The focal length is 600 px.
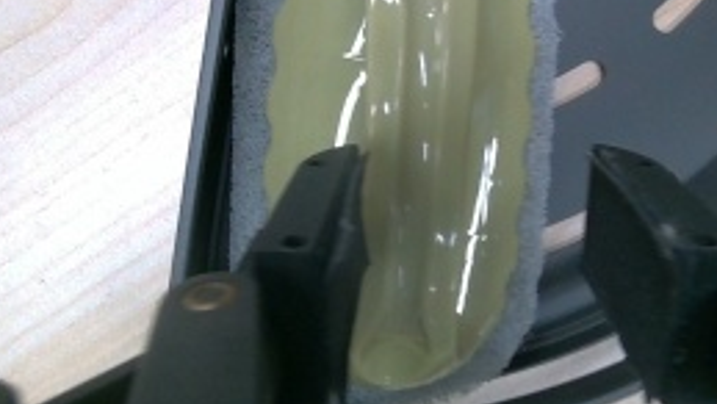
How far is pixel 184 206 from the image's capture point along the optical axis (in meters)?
0.132

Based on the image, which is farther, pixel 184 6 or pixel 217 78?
pixel 184 6

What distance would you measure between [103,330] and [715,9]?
7.92 inches

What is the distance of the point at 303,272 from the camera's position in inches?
2.97

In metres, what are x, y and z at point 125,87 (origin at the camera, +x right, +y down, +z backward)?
(-0.063, -0.031, -0.167)

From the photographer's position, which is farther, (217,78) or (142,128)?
(142,128)

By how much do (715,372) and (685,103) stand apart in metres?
0.122

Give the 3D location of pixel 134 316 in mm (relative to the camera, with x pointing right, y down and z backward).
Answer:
(-62, 32, -178)

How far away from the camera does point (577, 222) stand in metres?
0.177

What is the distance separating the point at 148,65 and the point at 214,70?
0.155 ft

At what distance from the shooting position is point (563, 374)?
18.5cm

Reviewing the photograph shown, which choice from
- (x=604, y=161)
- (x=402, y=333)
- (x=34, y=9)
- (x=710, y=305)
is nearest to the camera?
(x=710, y=305)

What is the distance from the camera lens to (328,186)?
0.090 m

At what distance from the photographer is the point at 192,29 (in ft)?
0.543

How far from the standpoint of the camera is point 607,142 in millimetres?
173

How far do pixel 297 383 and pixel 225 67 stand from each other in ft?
0.252

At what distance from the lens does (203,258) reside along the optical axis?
0.146m

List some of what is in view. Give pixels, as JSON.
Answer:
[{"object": "sponge", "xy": [413, 114]}]
